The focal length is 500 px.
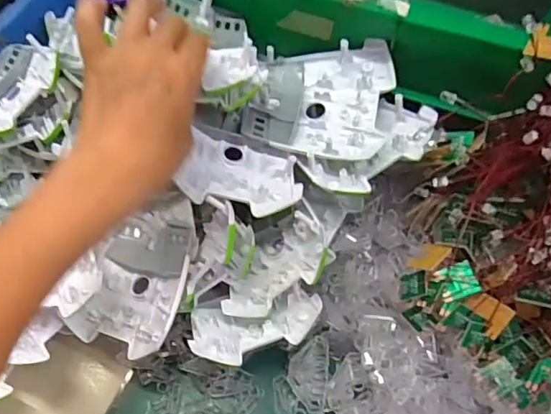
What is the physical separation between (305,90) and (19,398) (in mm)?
344

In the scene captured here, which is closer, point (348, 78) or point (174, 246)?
point (174, 246)

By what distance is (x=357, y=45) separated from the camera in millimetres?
429

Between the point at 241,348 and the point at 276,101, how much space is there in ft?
0.657

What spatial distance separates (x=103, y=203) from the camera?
10.63 inches

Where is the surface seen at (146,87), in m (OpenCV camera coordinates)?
(-0.077, -0.067, 0.296)

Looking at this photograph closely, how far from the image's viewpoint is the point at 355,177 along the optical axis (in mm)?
402

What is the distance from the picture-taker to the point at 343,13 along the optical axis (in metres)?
0.404

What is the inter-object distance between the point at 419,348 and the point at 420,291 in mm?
43

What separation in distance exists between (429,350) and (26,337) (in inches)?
12.16

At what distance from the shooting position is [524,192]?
42.0 centimetres

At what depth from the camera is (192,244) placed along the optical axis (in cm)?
38.4

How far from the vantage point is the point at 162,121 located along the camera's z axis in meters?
0.298

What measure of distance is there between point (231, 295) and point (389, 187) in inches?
6.62

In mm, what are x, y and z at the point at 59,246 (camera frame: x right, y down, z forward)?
(-115, 21, 250)

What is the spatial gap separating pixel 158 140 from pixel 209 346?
6.37 inches

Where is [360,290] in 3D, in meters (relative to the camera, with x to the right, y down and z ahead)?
(0.066, 0.070, 0.413)

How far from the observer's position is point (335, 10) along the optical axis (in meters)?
0.405

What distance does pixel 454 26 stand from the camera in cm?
45.6
